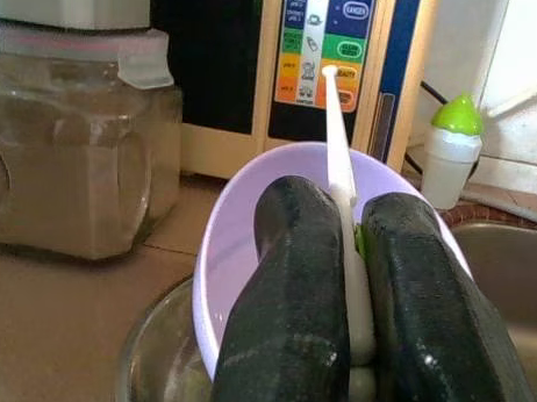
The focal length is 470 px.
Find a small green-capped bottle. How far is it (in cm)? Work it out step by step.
Location: (452, 148)
Opposite edges: (426, 145), (477, 158)
Size in pixels = √((477 − 426)² + (158 − 145)²) = 53 px
Real size ≈ 5.1 cm
Depth = focal length × real size / size in pixels = 470 × 5.1 / 53 = 45.2 cm
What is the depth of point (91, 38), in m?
0.25
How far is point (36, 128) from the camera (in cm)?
26.2
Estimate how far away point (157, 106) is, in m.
0.29
